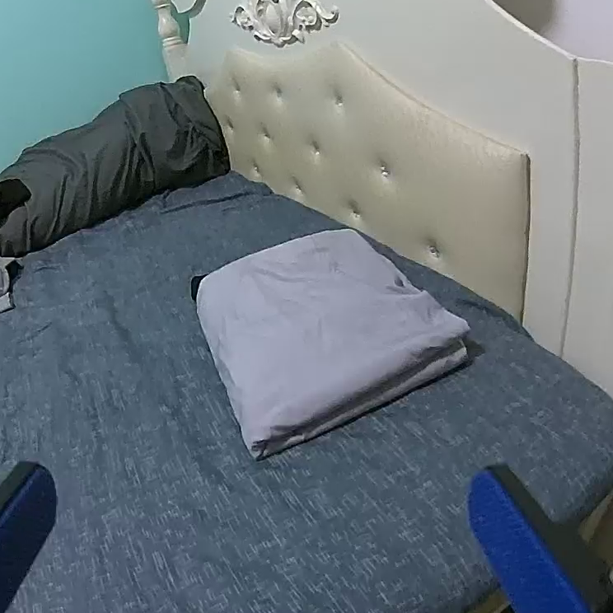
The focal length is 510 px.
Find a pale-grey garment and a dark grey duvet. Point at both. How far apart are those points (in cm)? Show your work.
Pale-grey garment: pixel (315, 329), depth ~ 58.7 cm
Dark grey duvet: pixel (202, 590), depth ~ 40.1 cm
Gap across the image ~ 25.5 cm
Depth gap = 58.7 - 40.1 = 18.6 cm
Straight-line distance = sqrt(gap across the image**2 + depth gap**2) = sqrt(25.5**2 + 18.6**2) = 31.6 cm
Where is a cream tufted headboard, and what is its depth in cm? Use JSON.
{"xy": [367, 84], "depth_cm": 66.0}
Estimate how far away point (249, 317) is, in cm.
64.4
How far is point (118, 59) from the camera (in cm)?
131.1
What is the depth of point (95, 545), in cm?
46.1
